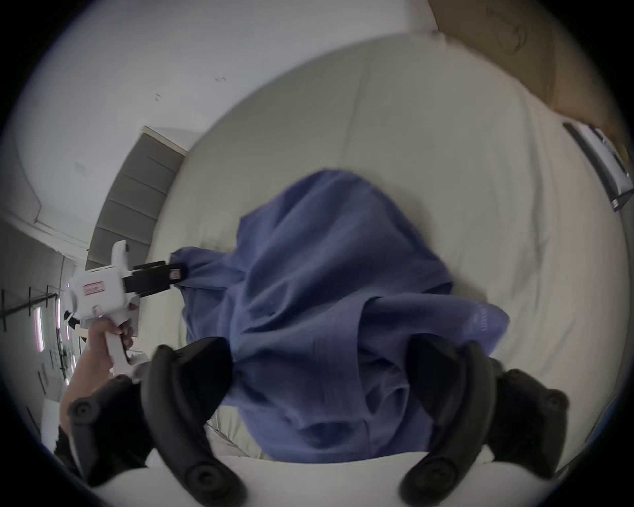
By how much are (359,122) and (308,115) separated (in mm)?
127

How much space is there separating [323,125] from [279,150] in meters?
0.092

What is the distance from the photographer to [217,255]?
274 mm

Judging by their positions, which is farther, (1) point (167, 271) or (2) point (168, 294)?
(2) point (168, 294)

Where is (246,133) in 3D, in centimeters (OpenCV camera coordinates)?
(-19.1, -32.9, 42.4)

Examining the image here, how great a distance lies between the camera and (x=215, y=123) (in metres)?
0.747

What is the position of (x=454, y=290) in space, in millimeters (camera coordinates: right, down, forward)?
(115, 30, 128)

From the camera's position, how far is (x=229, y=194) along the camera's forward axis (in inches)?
13.60

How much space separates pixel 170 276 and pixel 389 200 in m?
0.338

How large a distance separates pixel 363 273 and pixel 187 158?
1.195m

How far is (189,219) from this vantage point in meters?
0.440

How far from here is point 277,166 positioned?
0.949ft

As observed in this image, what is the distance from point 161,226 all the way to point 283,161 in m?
0.741

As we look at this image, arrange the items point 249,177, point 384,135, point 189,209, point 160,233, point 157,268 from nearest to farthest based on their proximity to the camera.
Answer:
point 384,135
point 157,268
point 249,177
point 189,209
point 160,233

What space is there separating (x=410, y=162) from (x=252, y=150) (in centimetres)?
33.3

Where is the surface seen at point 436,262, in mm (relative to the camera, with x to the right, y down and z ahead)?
(87, 6, 118)

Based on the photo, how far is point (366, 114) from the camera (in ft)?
0.759

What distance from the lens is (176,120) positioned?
0.696 m

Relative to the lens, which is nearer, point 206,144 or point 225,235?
point 225,235

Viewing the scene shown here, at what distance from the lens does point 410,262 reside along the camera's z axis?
0.115 metres

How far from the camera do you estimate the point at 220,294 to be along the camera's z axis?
21.8cm

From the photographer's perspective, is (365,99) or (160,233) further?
(160,233)

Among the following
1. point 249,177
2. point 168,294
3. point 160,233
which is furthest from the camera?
point 160,233
